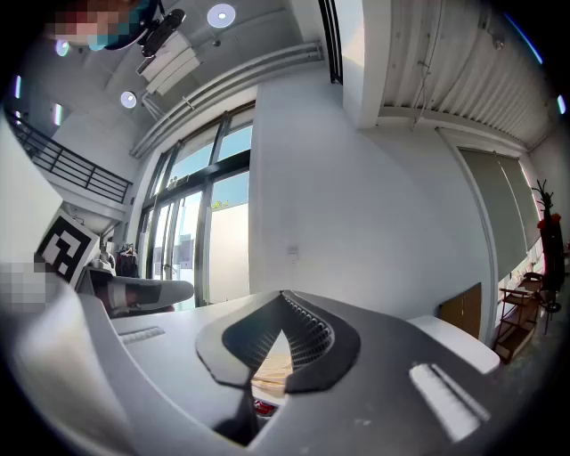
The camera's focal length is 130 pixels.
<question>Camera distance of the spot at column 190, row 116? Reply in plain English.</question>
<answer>I'd estimate 244cm.</answer>
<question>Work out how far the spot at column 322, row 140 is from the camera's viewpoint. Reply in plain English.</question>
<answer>Approximately 118cm.</answer>
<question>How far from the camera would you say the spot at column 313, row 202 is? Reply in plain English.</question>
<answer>Around 105cm.</answer>
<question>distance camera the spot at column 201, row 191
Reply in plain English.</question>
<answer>Depth: 189cm.</answer>
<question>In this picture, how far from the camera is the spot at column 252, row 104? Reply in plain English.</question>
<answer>241cm or so.</answer>
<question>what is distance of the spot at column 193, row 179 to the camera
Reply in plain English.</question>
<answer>It's about 196cm away.</answer>
